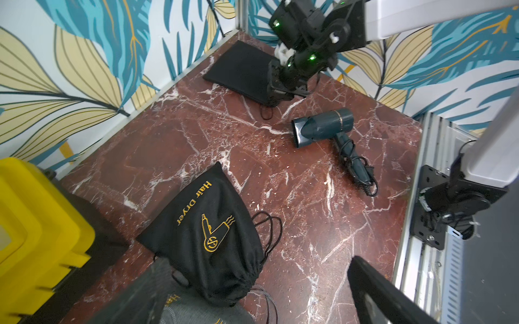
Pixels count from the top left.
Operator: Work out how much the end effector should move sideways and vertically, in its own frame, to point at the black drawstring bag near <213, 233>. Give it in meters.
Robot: To line the gripper up with the black drawstring bag near <213, 233> in its own frame, it should move 0.084 m left and 0.171 m down.
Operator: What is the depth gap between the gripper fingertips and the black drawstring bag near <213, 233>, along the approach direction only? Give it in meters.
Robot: The black drawstring bag near <213, 233> is 0.178 m ahead.
